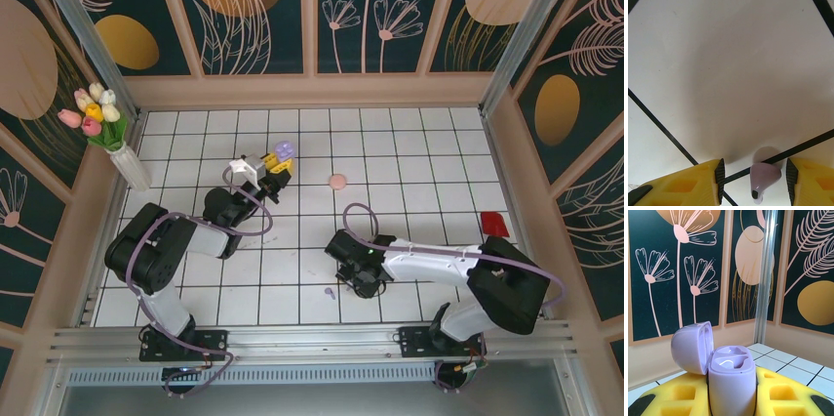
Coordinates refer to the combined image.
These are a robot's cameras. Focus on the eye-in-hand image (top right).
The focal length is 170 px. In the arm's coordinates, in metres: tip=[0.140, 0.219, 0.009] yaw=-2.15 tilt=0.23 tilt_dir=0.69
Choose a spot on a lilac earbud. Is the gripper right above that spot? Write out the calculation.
Lilac earbud: pixel (765, 175)
Where the gripper would land: (755, 167)
Offset right in the image: about 0.007 m
Offset up in the image: about 0.001 m
Image right, in the arm's axes = (cos(yaw), sin(yaw)) = (cos(-2.15), sin(-2.15)) = (-0.547, -0.837)
Image up, in the arm's axes = (-sin(yaw), cos(yaw)) = (0.837, -0.547)
Move = offset right * image right + offset up * image up = 0.007 * (-0.547, -0.837) + 0.001 * (0.837, -0.547) = (-0.003, -0.006) m
Goal = tip + move = (0.140, 0.219) + (-0.003, -0.006) = (0.137, 0.213) m
Distance to move = sqrt((-0.003)^2 + (-0.006)^2) = 0.007 m
Lined up (within 0.02 m)? 0.007 < 0.02, so yes
